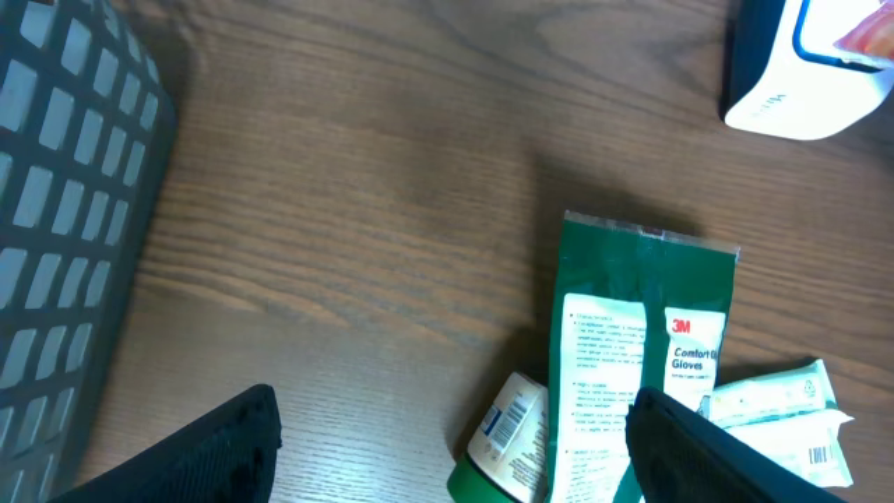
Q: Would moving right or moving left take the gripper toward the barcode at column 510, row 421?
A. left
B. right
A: B.
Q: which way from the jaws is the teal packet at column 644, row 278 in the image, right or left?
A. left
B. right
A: B.
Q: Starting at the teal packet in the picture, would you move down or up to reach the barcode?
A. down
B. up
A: A.
